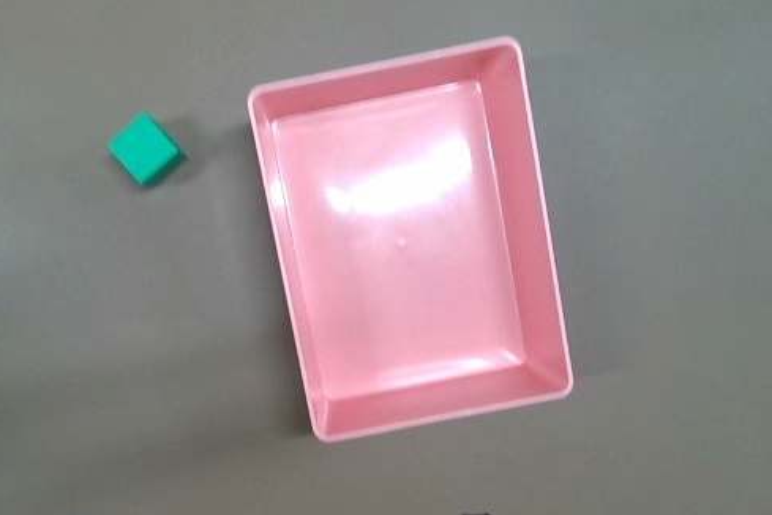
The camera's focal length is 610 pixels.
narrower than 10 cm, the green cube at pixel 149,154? yes
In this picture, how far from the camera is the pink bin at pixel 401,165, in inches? 24.7
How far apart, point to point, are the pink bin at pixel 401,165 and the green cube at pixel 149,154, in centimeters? 25.1
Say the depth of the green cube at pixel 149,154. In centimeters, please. 58.5
